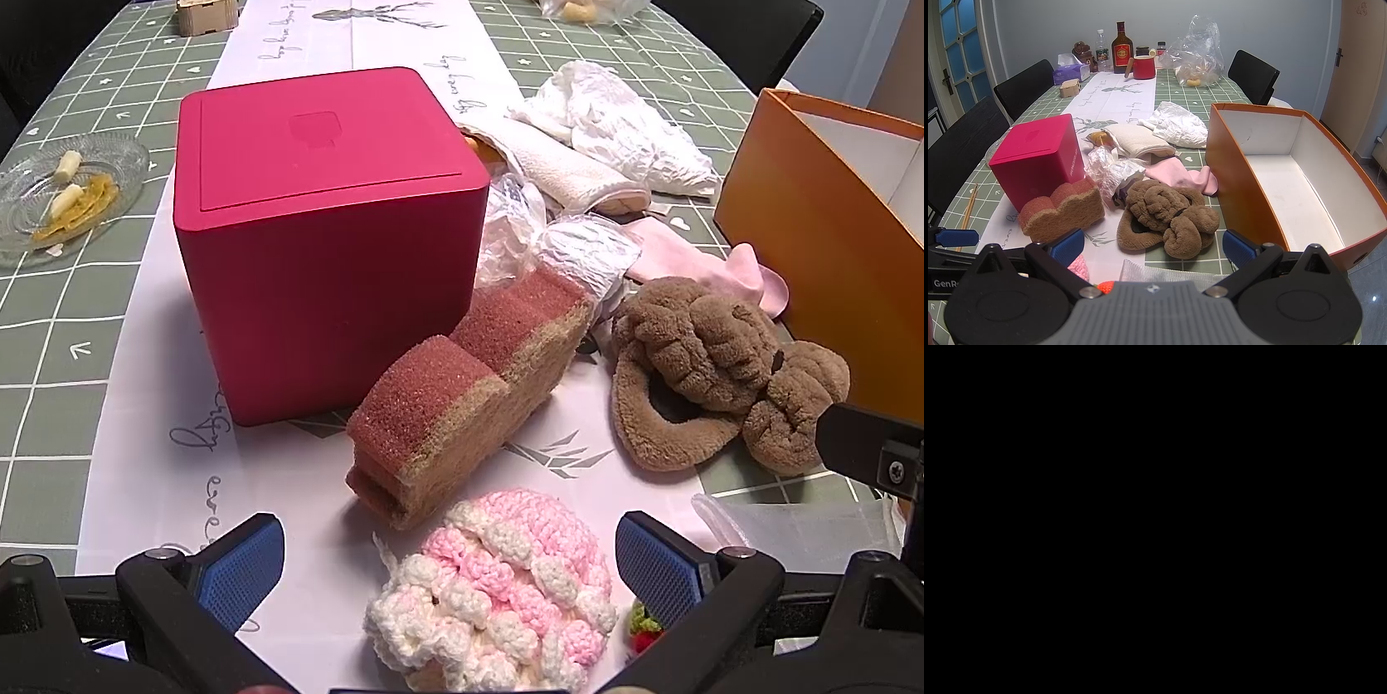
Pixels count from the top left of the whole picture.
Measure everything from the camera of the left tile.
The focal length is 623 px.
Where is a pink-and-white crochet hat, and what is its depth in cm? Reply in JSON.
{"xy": [493, 596], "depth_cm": 21.1}
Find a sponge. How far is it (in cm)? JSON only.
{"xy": [470, 391], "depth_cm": 21.4}
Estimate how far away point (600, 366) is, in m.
0.326
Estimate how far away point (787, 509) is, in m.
0.278
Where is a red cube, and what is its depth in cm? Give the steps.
Position in the image: (323, 234)
Edge pixels: (184, 266), (486, 211)
Span in the image = √((486 - 184)² + (266 - 211)²) = 307 px
True span ≈ 11.4 cm
Depth = focal length × true span / span in the image = 623 × 11.4 / 307 = 23.1 cm
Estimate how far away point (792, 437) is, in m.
0.262
